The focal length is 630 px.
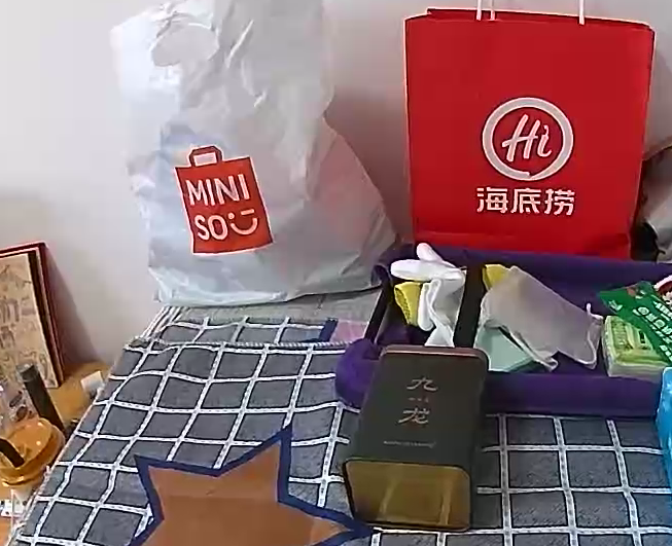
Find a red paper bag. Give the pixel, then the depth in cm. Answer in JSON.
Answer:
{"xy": [528, 130], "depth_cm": 57.3}

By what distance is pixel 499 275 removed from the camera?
578 millimetres

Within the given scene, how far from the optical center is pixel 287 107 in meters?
0.538

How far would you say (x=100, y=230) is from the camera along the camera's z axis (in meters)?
0.859

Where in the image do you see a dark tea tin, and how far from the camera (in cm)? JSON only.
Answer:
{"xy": [415, 435], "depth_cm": 37.3}

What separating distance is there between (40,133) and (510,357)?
69.7 centimetres

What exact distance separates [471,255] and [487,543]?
0.336 metres

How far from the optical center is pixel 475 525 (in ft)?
1.235

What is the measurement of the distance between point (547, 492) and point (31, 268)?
783mm

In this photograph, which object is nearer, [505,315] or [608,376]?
[608,376]

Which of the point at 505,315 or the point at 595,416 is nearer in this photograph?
the point at 595,416

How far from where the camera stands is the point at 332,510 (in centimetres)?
40.5

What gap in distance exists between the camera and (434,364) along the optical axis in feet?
1.429

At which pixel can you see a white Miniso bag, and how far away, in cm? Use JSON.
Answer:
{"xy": [239, 155], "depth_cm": 54.9}

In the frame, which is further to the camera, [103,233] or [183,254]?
[103,233]

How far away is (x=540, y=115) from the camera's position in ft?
1.850

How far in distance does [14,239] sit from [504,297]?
0.743 meters

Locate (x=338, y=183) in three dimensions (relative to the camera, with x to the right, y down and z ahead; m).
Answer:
(-0.001, -0.084, 0.593)

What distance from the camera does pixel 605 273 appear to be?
1.963 ft

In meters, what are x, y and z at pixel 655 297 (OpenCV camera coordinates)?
(0.284, 0.014, 0.521)

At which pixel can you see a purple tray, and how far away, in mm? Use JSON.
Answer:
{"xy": [620, 397], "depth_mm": 432}
